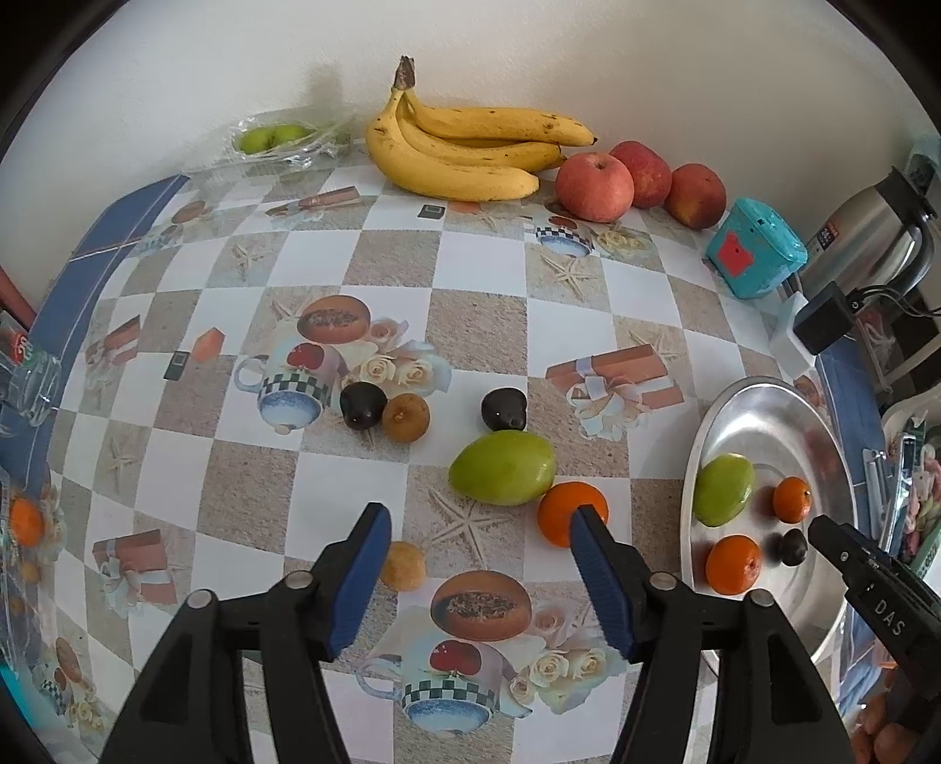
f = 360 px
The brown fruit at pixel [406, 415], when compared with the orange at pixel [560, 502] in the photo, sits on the left.
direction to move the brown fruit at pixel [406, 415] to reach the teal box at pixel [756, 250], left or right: right
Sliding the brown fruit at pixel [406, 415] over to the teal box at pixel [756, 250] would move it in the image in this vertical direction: up.
